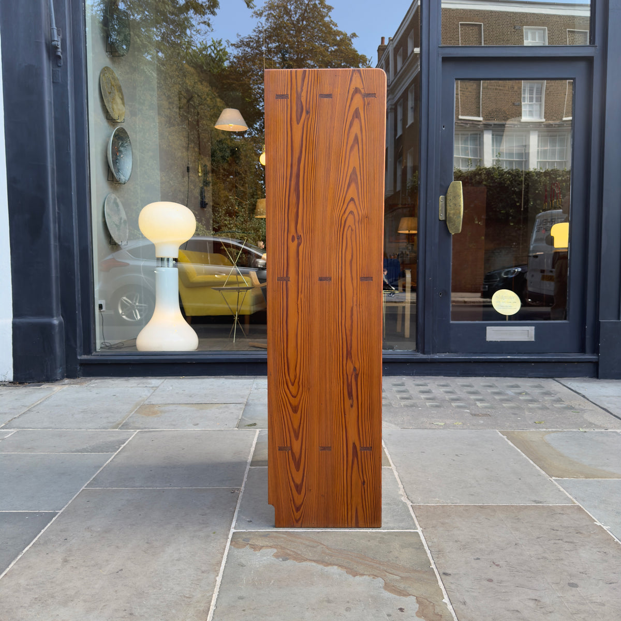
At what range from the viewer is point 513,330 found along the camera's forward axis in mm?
5207

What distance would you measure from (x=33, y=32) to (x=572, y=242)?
4.97 metres

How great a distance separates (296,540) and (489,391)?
2.87 meters

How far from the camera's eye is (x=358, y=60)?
554cm

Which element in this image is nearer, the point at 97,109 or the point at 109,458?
the point at 109,458

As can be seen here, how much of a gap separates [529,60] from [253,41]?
8.61 ft

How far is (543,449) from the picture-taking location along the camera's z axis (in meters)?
3.27

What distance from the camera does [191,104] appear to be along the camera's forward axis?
249 inches

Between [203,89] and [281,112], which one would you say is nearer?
[281,112]

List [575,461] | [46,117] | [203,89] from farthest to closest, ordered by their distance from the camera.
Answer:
[203,89] > [46,117] > [575,461]

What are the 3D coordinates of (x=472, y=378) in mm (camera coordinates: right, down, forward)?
(1444, 601, 5121)

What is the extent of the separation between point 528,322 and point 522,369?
1.45ft

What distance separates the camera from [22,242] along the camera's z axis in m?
4.88

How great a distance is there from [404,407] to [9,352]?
333 cm

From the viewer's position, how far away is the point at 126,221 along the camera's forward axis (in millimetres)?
5793

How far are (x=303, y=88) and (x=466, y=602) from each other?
188cm

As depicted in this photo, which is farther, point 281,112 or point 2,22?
point 2,22

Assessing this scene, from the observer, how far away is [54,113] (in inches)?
194

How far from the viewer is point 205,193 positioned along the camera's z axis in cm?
625

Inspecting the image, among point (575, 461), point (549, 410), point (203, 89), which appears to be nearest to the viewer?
point (575, 461)

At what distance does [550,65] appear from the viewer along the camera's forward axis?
16.6 feet

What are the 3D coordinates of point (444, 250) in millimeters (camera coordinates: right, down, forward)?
(1208, -542, 5176)

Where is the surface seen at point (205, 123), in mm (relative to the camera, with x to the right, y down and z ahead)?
(-1155, -2056, 6340)
